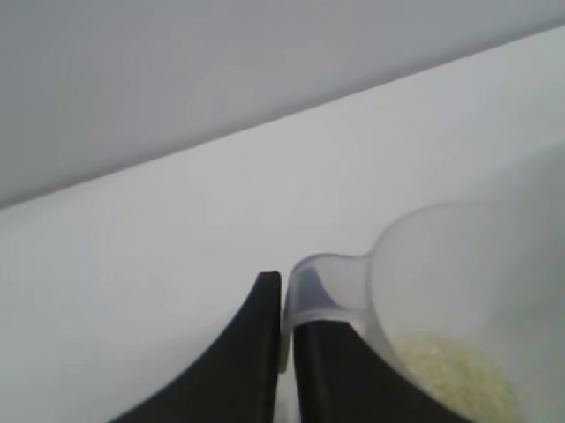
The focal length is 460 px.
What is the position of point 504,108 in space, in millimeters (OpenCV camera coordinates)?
(143, -60, 303)

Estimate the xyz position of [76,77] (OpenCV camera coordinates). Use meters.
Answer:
(-0.128, -0.074, 0.276)

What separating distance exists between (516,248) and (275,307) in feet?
0.512

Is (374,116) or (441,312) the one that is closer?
(441,312)

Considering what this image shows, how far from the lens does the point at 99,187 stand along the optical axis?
29.6 cm

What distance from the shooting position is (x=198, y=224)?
10.02 inches

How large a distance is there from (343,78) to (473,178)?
5.43 inches

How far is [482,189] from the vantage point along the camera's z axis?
245mm

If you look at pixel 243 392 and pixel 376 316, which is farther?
pixel 376 316

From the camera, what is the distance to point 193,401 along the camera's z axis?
0.065 metres

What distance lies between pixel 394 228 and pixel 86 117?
7.99 inches

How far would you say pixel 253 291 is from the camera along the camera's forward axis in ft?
0.347

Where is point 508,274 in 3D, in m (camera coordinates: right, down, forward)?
(0.096, 0.033, 0.200)

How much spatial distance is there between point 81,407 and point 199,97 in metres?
0.203

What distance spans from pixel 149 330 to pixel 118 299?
0.028m

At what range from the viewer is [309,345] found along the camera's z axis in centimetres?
8.4

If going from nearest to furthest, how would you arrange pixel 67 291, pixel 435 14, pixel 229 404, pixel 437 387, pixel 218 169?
pixel 229 404 → pixel 437 387 → pixel 67 291 → pixel 218 169 → pixel 435 14

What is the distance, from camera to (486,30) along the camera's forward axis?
14.41 inches

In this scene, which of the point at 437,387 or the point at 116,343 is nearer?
the point at 437,387

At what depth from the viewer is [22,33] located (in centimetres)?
25.6

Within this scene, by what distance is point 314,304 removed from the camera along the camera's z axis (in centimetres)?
10.0

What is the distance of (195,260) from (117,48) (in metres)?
0.141

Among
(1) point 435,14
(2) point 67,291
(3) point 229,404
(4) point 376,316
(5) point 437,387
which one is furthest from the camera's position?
(1) point 435,14
